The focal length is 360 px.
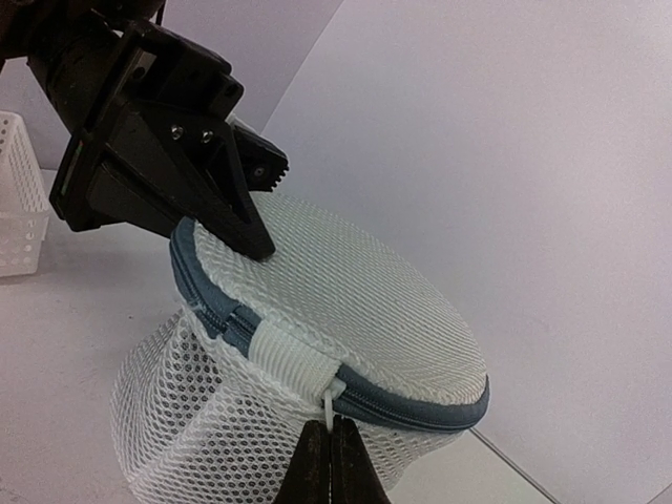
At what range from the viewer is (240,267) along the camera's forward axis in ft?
0.419

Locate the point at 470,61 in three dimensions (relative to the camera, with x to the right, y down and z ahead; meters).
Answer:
(0.262, -0.354, 0.568)

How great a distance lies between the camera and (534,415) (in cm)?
51.8

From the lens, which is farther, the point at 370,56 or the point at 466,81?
the point at 370,56

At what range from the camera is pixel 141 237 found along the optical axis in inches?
19.08

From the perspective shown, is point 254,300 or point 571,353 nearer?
point 254,300

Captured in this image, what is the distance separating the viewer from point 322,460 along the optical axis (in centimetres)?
7.2

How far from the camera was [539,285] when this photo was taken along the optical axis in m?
0.524

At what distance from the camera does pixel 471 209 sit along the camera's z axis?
0.582 m

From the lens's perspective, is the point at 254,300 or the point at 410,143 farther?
the point at 410,143

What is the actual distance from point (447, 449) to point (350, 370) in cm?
45.8

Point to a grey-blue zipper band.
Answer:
(420, 404)

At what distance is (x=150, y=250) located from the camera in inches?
18.67

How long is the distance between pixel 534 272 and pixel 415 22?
1.751 ft

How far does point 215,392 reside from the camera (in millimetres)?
113

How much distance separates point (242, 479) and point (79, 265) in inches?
14.71

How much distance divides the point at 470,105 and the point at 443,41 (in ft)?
0.490

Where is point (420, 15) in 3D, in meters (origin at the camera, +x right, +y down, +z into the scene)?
(0.186, -0.484, 0.610)
